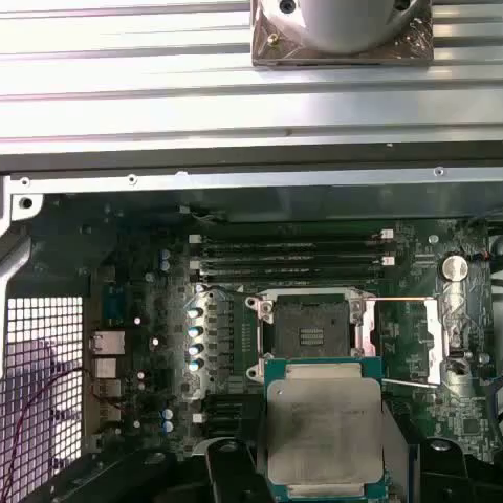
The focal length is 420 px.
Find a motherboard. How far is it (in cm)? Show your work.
Pixel: (203, 299)
Endpoints: (92, 336), (494, 340)
Apparent span = √((494 - 92)² + (340 - 336)²) = 402 px
True span ≈ 30.2 cm
Distance from the camera = focal length × true span / apparent span = 420 × 30.2 / 402 = 31.6 cm
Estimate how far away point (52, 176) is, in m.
0.188
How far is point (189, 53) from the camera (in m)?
0.374
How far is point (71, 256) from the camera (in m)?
0.250
